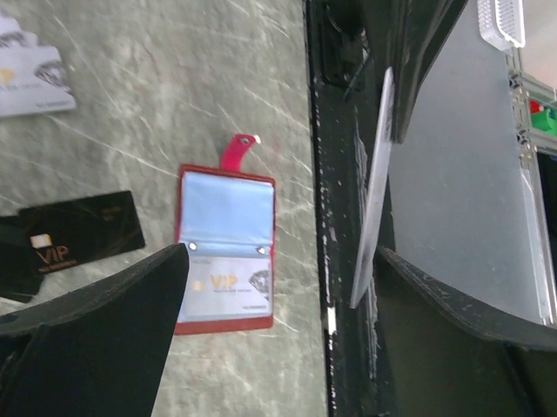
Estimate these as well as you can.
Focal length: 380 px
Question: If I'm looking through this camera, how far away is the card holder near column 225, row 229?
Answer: 14.6in

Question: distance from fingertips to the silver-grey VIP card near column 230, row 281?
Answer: 8.9in

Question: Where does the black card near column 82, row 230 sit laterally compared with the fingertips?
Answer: left: 6.7in

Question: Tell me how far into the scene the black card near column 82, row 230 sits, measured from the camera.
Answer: 12.1in

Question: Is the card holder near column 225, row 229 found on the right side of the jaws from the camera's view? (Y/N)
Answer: N

